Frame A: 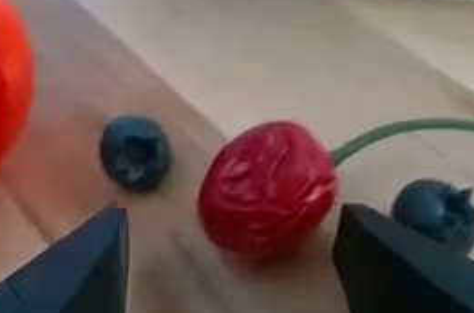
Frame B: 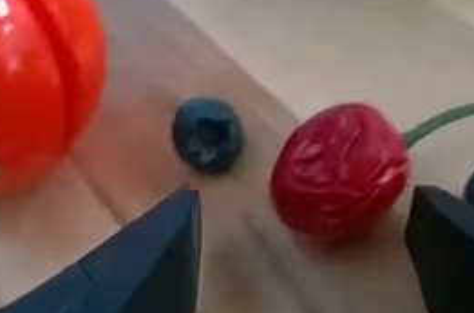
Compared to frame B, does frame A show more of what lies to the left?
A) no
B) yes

A

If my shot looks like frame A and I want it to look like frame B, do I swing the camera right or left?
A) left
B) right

A

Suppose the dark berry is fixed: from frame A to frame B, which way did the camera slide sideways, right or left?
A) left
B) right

A

